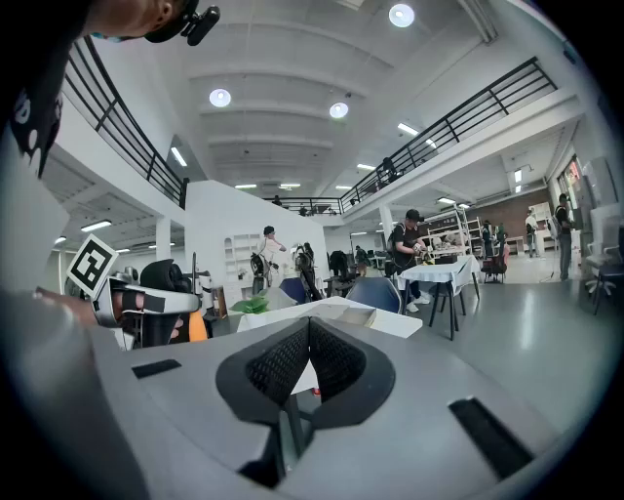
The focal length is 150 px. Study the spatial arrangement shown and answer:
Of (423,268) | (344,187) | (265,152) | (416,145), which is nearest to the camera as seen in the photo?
(423,268)

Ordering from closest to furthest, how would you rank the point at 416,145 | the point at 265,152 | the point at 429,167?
the point at 429,167
the point at 416,145
the point at 265,152

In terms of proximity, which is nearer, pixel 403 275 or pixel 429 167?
pixel 403 275

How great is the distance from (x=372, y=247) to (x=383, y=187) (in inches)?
111.51

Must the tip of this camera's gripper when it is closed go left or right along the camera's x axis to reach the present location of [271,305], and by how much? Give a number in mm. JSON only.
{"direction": "left", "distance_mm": 412}

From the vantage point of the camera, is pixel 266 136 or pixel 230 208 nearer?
pixel 230 208

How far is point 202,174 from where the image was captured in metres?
4.54

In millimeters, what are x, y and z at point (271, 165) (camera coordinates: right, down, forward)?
(-1707, -3432, 5561)

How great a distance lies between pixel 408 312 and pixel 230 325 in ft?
10.34

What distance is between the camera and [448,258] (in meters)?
1.44

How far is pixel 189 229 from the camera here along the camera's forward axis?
3.05 meters

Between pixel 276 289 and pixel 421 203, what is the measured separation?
497.1cm

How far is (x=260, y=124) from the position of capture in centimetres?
385.8

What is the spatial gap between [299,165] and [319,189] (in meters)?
1.78

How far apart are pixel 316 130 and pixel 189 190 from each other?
14.823 feet

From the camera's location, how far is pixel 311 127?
14.047 ft

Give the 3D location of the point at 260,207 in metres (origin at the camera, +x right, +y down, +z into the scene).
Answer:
(-1.349, -1.054, 3.655)

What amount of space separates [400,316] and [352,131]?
6.04m

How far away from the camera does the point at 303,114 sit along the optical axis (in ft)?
12.52

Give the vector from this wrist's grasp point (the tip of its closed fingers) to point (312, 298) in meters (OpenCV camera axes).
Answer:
(0.007, 0.520, 1.516)

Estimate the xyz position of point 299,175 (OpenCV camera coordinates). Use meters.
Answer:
(-0.583, -3.333, 6.348)

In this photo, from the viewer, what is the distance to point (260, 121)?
3.75 metres

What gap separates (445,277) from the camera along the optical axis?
3.699 ft

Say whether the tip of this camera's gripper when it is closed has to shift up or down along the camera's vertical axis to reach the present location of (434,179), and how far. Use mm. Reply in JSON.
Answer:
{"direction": "up", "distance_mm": 1491}

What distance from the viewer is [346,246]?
19.640 feet

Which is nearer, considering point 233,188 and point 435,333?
point 435,333

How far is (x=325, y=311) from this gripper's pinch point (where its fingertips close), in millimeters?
643
